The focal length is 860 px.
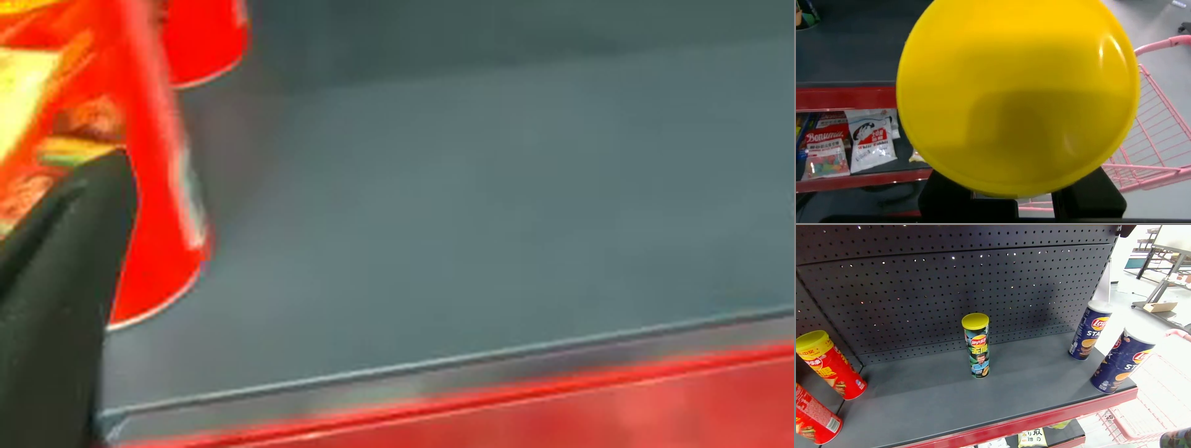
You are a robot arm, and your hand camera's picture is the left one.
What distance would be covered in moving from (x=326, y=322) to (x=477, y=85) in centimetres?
13.4

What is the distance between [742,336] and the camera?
0.835ft

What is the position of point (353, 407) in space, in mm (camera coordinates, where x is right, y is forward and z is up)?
(-12, 243, -51)

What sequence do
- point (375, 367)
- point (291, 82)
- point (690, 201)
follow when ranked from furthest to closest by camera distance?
point (291, 82) → point (690, 201) → point (375, 367)

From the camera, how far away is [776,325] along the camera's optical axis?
10.03 inches

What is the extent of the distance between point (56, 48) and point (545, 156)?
0.577 ft

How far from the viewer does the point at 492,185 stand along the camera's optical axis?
30.5cm

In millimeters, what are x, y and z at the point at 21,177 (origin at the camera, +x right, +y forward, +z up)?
(-95, 221, 12)

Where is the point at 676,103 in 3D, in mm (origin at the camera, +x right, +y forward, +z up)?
(110, 338, 47)

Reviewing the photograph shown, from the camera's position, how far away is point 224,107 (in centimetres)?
34.3

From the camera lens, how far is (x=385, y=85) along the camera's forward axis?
0.351m

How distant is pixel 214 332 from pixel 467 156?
0.113m

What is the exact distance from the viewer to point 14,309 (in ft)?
0.326

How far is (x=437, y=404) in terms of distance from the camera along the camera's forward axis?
24.6cm

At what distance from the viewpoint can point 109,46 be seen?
209 mm

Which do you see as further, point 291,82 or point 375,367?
point 291,82

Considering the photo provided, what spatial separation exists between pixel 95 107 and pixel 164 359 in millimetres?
78

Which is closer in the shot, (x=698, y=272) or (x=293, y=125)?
(x=698, y=272)

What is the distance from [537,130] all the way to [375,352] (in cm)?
12.0

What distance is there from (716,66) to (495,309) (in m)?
0.165

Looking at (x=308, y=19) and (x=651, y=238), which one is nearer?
(x=651, y=238)

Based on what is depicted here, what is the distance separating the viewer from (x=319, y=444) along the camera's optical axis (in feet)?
0.786

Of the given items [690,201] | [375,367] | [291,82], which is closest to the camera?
[375,367]
